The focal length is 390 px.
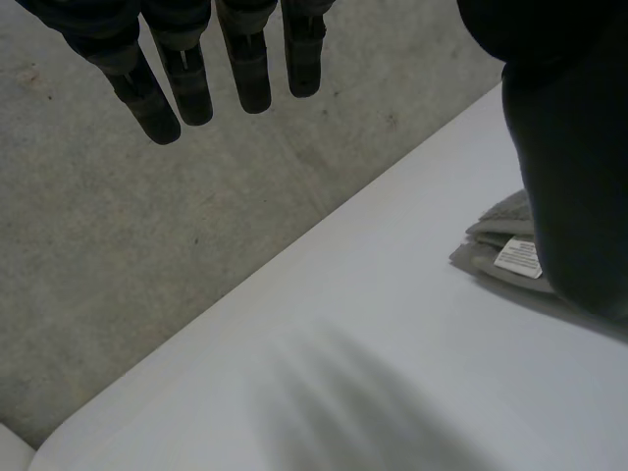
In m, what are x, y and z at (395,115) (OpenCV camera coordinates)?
(0.153, -0.234, 0.727)

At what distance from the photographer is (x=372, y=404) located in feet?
0.86

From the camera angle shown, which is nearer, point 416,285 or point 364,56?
point 416,285

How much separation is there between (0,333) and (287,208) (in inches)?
17.56

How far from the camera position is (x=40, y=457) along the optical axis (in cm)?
50.3

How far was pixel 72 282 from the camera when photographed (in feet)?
1.80

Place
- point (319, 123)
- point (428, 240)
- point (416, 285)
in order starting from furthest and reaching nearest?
point (319, 123), point (428, 240), point (416, 285)

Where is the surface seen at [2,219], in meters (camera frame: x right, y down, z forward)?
(-0.417, -0.026, 0.509)

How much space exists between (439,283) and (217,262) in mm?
393

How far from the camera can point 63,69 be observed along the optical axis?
516mm

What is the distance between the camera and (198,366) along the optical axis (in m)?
0.46

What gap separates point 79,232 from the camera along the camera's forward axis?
1.792 ft

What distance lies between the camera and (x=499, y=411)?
0.688 ft

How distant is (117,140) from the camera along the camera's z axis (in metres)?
0.55

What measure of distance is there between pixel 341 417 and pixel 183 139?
47.5 cm

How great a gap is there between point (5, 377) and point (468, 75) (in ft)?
3.11

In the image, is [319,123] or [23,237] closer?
[23,237]

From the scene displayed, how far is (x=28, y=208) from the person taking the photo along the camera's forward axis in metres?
0.52

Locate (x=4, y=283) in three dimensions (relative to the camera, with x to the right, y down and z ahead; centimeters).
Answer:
(-42.1, 6.0, 51.8)

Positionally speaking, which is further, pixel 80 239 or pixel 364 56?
pixel 364 56

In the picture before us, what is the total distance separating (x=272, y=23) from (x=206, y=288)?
44.3 cm

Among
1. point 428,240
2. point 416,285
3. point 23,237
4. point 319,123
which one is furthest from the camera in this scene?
point 319,123

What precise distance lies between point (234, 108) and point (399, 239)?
0.35 meters
